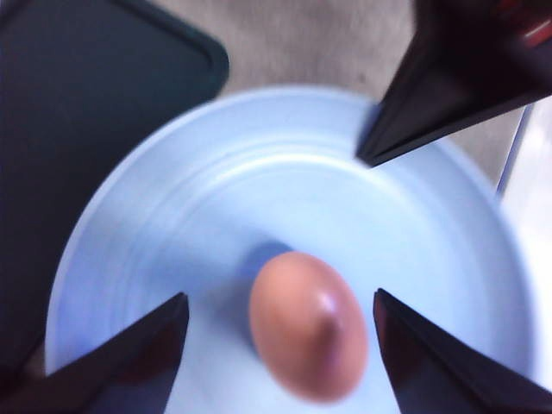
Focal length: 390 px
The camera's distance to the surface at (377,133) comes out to 18.4 centimetres.
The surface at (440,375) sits 8.3 centimetres from the camera.
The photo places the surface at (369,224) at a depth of 21.0 centimetres.
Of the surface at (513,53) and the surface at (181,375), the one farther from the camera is the surface at (181,375).
